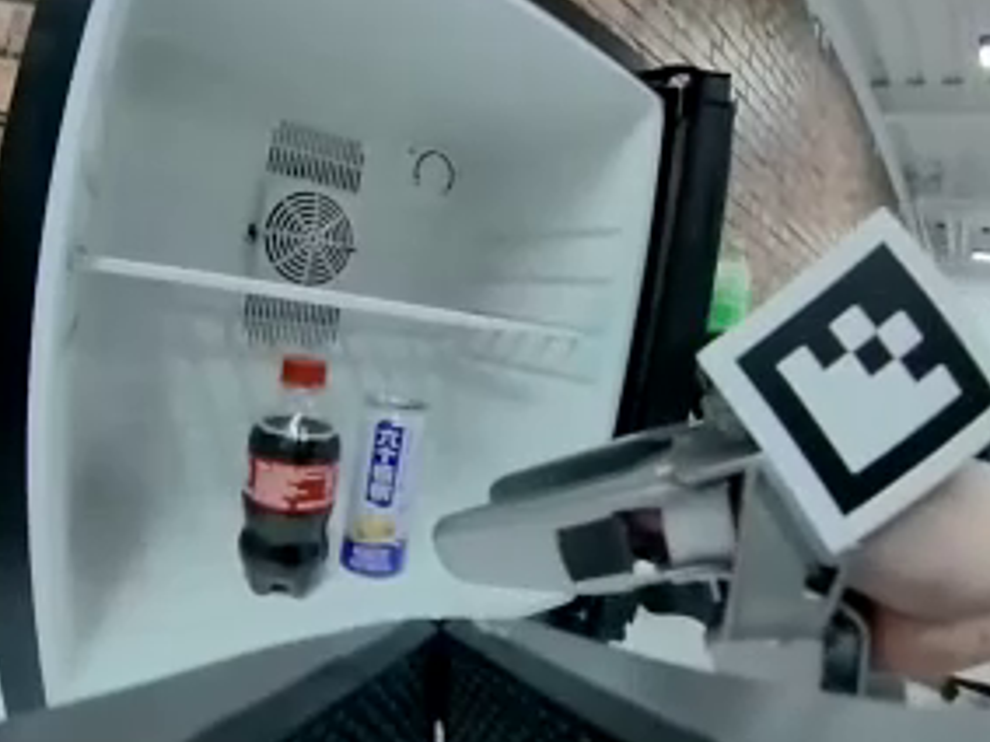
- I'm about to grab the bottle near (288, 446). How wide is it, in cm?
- 5.4 cm
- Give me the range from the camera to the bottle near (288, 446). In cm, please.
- 31.5 cm
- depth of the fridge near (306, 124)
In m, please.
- 0.426 m
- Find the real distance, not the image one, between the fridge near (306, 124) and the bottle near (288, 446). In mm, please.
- 281 mm
